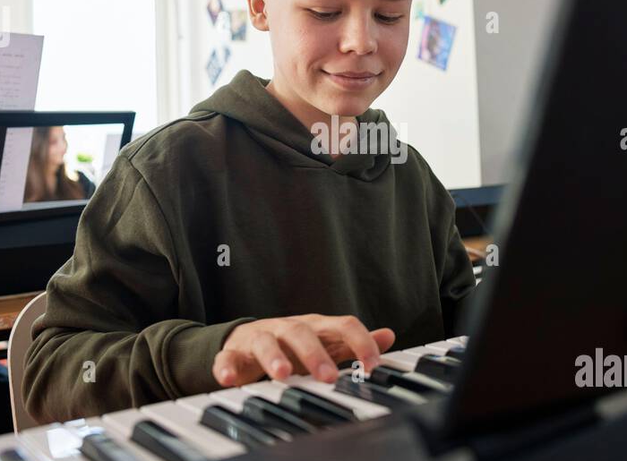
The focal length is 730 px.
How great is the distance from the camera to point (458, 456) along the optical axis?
0.91 feet

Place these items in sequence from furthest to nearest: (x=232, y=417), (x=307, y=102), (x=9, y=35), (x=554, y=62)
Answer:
(x=9, y=35), (x=307, y=102), (x=232, y=417), (x=554, y=62)

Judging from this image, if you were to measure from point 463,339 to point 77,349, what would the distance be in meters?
0.35

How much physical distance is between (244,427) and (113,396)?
289mm

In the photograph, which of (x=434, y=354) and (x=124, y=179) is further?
(x=124, y=179)

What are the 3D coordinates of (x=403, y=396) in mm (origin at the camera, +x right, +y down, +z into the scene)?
(55, 100, 450)

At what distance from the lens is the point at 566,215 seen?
244 mm

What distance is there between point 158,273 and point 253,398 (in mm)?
362

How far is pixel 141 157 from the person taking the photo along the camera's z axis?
0.86 meters

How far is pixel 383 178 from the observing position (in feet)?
3.53

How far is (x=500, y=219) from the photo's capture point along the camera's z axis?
0.79 feet

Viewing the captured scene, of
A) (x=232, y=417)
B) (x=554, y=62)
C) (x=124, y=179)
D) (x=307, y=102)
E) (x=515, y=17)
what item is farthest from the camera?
(x=515, y=17)

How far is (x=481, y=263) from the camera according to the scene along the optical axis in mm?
1754

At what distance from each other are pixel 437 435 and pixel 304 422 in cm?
15

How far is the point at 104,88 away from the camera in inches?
182

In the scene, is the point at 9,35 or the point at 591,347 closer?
the point at 591,347

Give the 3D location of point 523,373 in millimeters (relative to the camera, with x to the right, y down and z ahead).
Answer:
(78, 53, 273)

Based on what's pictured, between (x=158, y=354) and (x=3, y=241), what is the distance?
4.16ft

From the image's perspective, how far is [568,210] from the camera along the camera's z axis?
0.24 metres

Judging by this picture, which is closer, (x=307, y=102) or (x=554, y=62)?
(x=554, y=62)

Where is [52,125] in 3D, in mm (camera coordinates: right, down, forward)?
(-593, -241, 1699)

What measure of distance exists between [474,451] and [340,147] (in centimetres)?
80

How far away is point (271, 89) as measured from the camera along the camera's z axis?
42.1 inches
